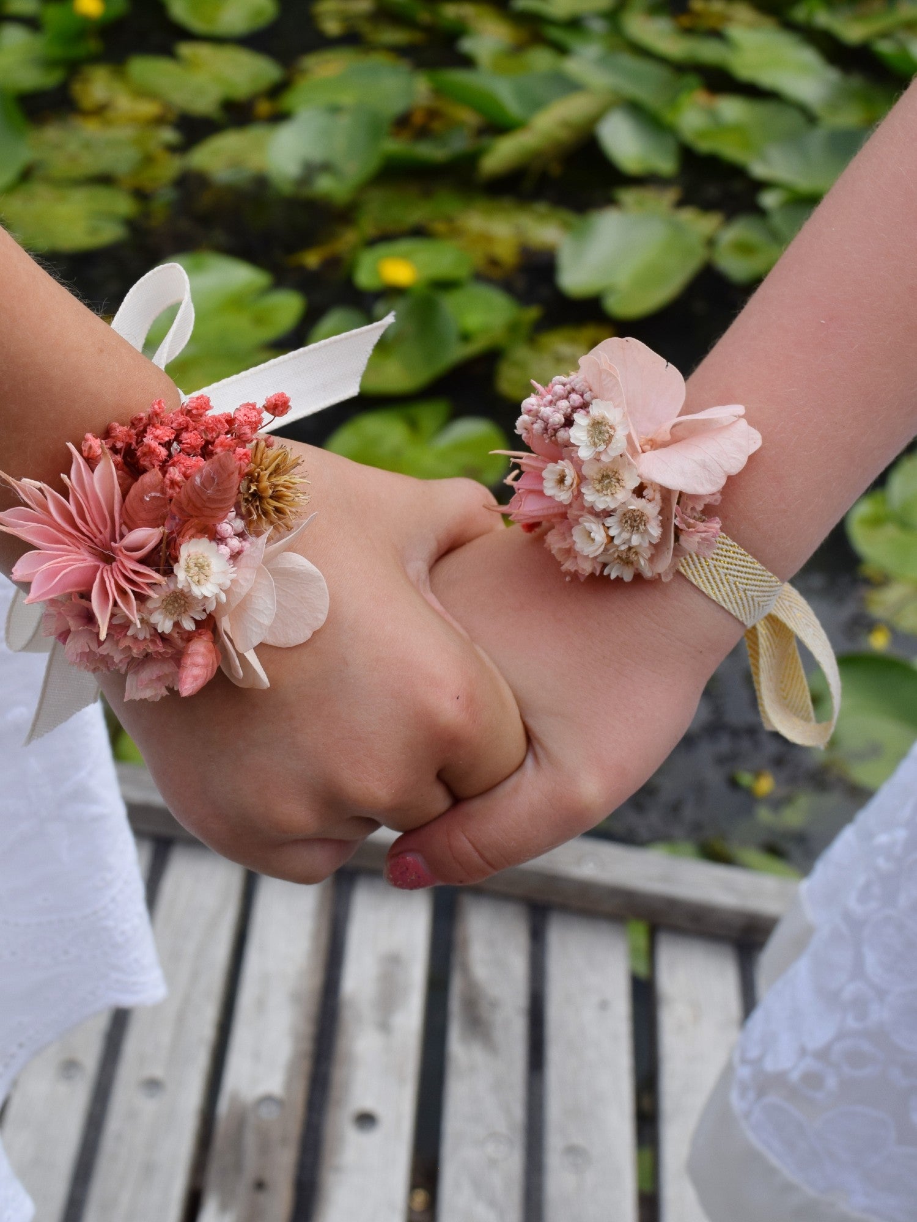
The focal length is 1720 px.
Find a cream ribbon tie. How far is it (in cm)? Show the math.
Pixel: (281, 373)
Endpoints: (28, 739), (387, 314)
Size in the image = √((387 − 28)² + (739 − 314)²) = 556 px
Real size ≈ 11.9 cm
Depth = focal length × real size / size in the image = 1720 × 11.9 / 556 = 36.8 cm
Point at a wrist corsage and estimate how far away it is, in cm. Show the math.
Pixel: (660, 511)
Endpoints: (554, 379), (832, 727)
Size in the image = √((832 − 554)² + (727 − 379)²) = 445 px
Real size ≈ 9.4 cm
Depth = focal length × real size / size in the image = 1720 × 9.4 / 445 = 36.3 cm
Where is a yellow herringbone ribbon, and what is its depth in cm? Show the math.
Pixel: (771, 639)
Endpoints: (718, 539), (825, 742)
Size in the image = √((825 − 718)² + (742 − 539)²) = 229 px
Real size ≈ 5.4 cm
Depth = focal length × real size / size in the image = 1720 × 5.4 / 229 = 40.6 cm
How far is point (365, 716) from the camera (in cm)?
35.2
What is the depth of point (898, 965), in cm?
39.7
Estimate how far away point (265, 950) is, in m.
0.54
